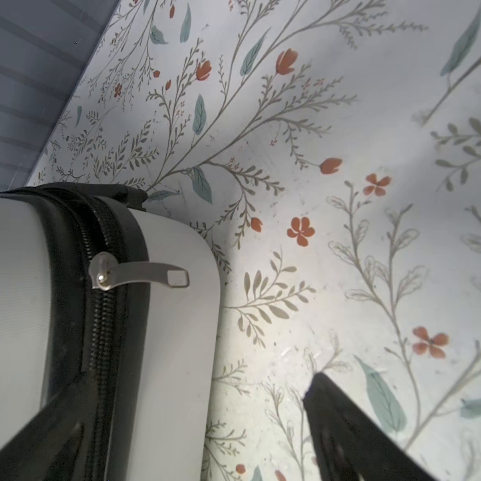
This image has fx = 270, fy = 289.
Q: Compared with the zip slider, is the suitcase near [21, 348] further right or left in the photo?
A: Left
Q: Assuming the zip slider stays put, should the suitcase near [21, 348] be carried down or up in the picture to reach it?
A: Up
